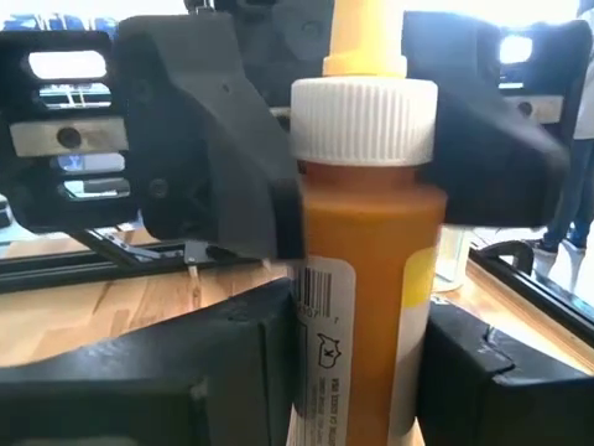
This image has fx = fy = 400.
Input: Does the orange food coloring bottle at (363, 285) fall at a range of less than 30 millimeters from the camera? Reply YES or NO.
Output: NO.
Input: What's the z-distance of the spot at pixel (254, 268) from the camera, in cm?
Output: 59.8 centimeters.
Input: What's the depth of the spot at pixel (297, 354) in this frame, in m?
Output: 0.083 meters.
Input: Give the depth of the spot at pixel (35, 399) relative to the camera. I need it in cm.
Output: 3.6 centimeters.
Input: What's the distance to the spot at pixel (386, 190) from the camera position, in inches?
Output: 2.8 inches.
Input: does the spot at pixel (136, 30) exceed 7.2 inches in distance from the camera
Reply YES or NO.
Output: NO.
